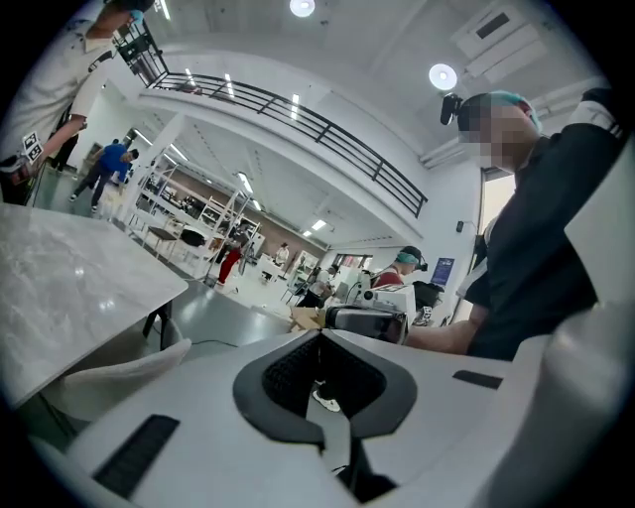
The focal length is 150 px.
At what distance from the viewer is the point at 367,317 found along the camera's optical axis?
213 mm

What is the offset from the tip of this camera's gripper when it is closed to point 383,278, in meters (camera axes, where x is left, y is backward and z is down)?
(-0.517, -1.030, 0.131)

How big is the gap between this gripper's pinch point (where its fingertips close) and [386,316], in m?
0.157

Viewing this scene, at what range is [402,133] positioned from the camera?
2.807m

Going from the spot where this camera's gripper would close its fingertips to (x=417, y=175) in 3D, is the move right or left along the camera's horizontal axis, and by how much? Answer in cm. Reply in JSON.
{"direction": "right", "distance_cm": 242.1}

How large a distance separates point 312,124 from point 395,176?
2.022 metres

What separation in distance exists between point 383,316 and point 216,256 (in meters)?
3.167

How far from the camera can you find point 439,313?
1.507m

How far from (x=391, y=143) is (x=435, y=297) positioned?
11.324 feet

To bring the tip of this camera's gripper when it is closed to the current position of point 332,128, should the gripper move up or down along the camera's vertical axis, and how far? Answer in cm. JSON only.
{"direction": "up", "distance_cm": 261.2}

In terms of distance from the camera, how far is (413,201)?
115.81 inches

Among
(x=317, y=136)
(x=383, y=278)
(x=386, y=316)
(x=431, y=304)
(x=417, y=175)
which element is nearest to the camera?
(x=386, y=316)

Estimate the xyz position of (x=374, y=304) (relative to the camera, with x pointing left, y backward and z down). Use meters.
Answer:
(-0.108, -0.269, 0.093)

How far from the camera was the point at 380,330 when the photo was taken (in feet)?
0.713

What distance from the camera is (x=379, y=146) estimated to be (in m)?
2.801

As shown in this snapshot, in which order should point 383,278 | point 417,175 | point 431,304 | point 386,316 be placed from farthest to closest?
point 417,175, point 431,304, point 383,278, point 386,316

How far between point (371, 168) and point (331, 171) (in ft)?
3.148

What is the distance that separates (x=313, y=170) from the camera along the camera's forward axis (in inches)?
88.35

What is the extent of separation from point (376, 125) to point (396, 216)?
2.376 meters

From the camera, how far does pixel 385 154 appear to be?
283.4 centimetres

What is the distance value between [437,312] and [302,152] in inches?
120.65

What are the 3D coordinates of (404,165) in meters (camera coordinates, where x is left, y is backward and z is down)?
(-2.040, -2.947, -2.137)

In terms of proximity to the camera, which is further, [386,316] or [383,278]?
[383,278]

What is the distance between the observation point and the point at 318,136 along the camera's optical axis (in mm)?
2417

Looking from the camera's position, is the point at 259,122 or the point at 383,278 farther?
the point at 259,122

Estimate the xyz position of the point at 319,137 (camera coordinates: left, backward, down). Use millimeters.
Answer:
(-39, -2419, -2245)
